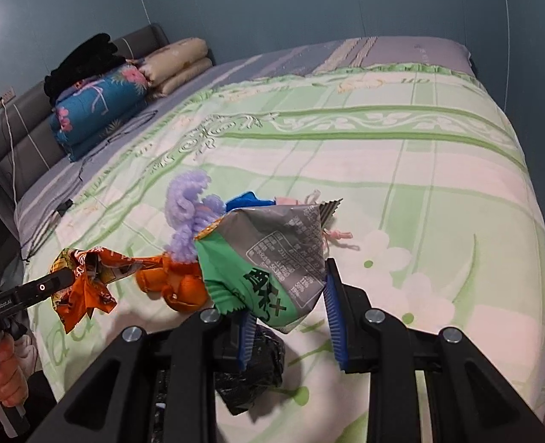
**Question:** So how far away from us is pixel (x=205, y=115) in this picture, in cm? A rough figure will do.
**Answer:** Approximately 69 cm

**Question:** Measure pixel (x=162, y=1) to pixel (x=205, y=115), straight line. Report lengths in cm. A rough figure will do.
**Answer:** Approximately 194 cm

**Question:** Say which is nearer to the lens: pixel (x=327, y=76) or pixel (x=491, y=77).
**Answer:** Pixel (x=327, y=76)

**Question:** How far from the camera would you say pixel (x=128, y=68) is, in cm? A rough figure will do.
**Answer:** Approximately 122 cm

**Question:** Estimate the distance between the camera and pixel (x=389, y=143). Report lengths in cm. A rough figure will do.
**Answer:** Approximately 32 cm

**Question:** For my depth test, please say which of pixel (x=187, y=206) and pixel (x=162, y=1) is the farther object.
**Answer:** Pixel (x=162, y=1)

